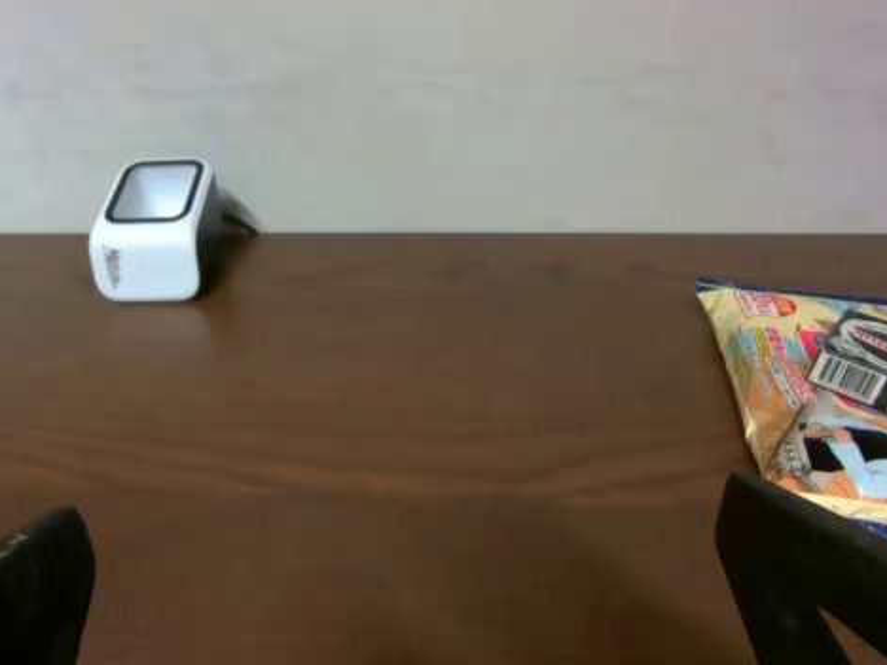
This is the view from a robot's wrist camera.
From the tips of the fingers, how far is it to the barcode label at (844,377)? [cm] A rough figure will do.
33 cm
How far are the pincers' tips from the white barcode scanner at (158,230)? [cm] A rough figure will do.
44 cm
